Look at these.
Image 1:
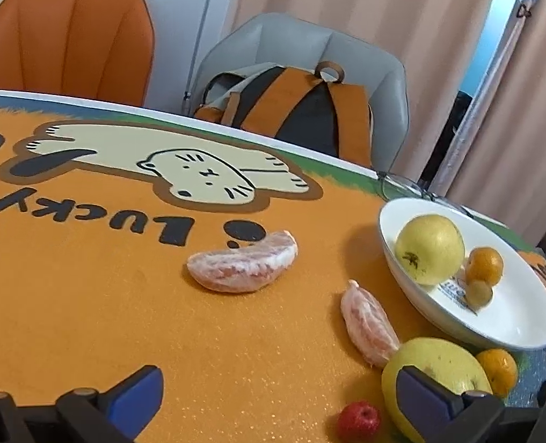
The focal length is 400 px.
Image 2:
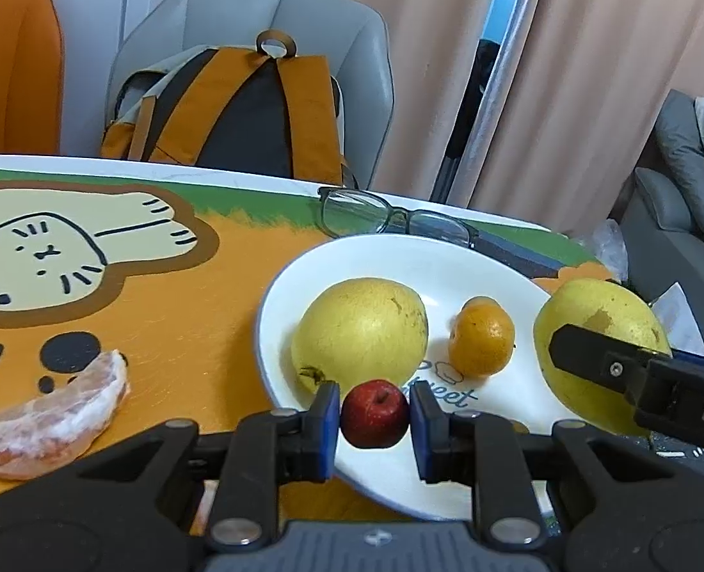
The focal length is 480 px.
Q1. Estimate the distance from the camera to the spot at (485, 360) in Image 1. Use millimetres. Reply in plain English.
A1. Estimated at 239 millimeters.

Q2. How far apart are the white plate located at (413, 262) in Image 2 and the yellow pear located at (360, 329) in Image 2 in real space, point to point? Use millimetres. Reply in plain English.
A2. roughly 115 millimeters

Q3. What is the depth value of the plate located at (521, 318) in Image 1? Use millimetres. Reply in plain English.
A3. 329 millimeters from the camera.

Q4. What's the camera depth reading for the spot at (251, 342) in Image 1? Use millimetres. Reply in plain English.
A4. 241 millimeters from the camera.

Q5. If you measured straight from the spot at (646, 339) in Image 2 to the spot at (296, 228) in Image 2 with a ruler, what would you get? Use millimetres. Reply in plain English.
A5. The distance is about 276 millimeters.

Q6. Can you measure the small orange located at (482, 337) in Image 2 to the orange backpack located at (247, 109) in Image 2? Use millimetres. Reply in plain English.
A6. It's about 503 millimeters.

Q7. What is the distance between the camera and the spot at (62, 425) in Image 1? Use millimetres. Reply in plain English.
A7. I'd say 77 millimeters.

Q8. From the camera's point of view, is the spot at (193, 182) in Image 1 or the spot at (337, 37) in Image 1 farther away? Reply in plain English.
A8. The spot at (337, 37) in Image 1 is farther.

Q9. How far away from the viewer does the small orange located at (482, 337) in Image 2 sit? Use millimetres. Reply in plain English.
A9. It's 258 millimeters away.

